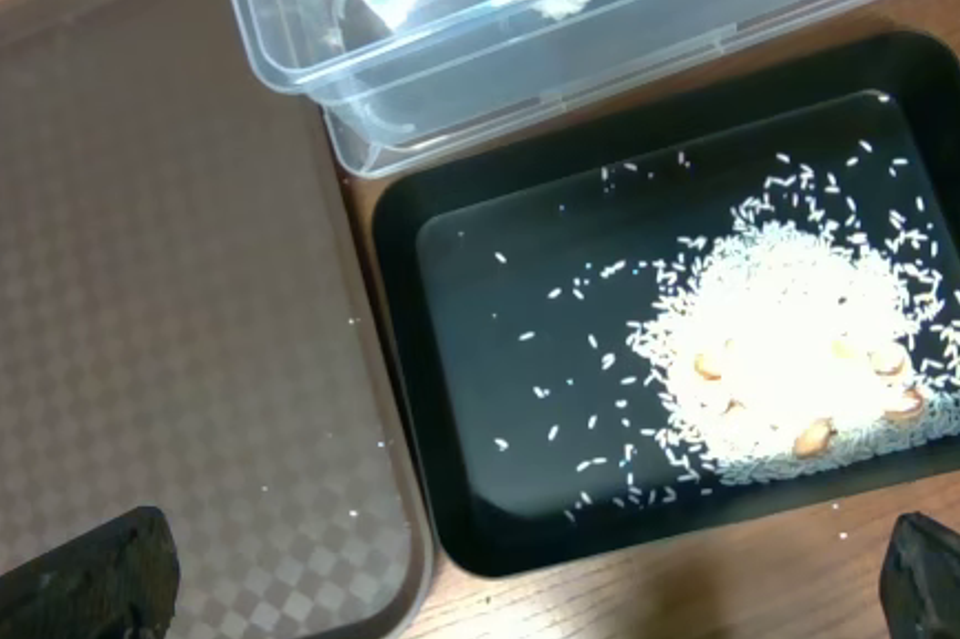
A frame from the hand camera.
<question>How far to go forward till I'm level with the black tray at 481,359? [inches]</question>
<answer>Around 9.4 in</answer>
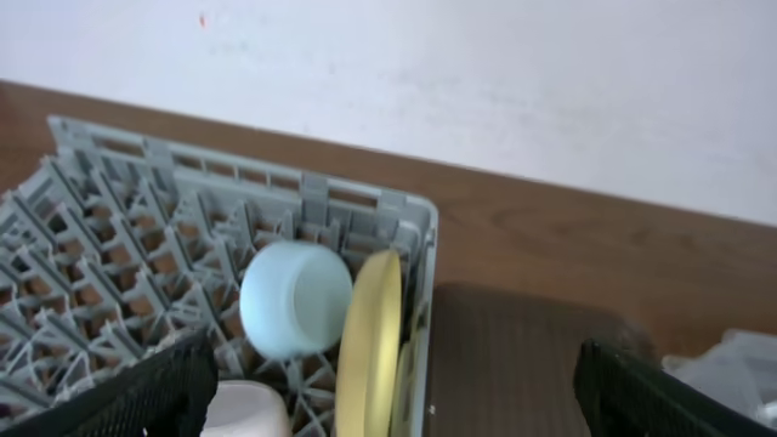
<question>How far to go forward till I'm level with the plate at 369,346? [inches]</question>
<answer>Around 4.6 in</answer>
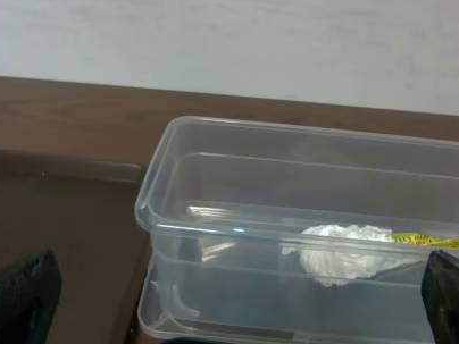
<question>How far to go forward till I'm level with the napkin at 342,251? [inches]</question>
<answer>Around 3.5 in</answer>
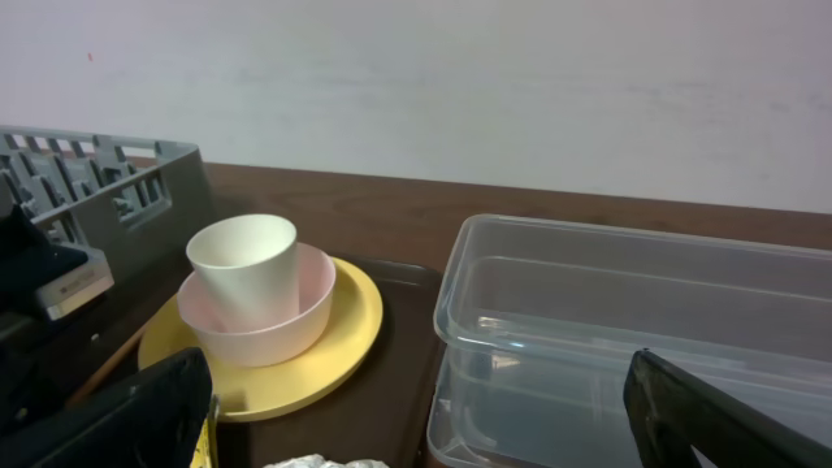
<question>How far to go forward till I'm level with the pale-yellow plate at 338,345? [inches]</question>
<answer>Around 7.5 in</answer>
